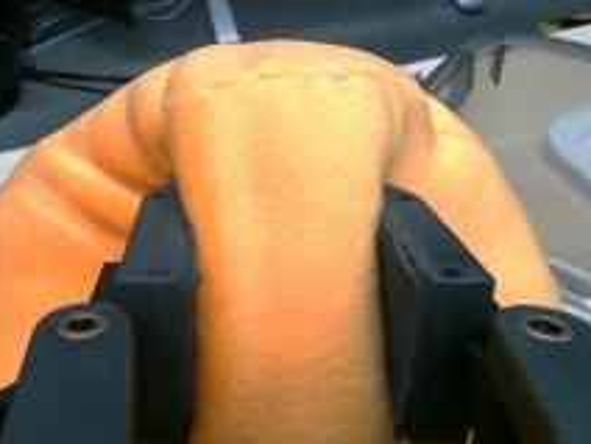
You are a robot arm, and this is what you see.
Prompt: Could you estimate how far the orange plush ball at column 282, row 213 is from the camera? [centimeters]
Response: 9.2 centimeters

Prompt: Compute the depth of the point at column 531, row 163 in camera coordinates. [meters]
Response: 0.443 meters

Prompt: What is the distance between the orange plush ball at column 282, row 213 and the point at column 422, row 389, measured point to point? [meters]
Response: 0.031 meters

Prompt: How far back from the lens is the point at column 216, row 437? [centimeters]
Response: 8.3 centimeters

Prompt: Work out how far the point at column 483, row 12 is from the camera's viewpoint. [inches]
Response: 75.2 inches

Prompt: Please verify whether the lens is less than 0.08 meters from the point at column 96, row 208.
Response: No

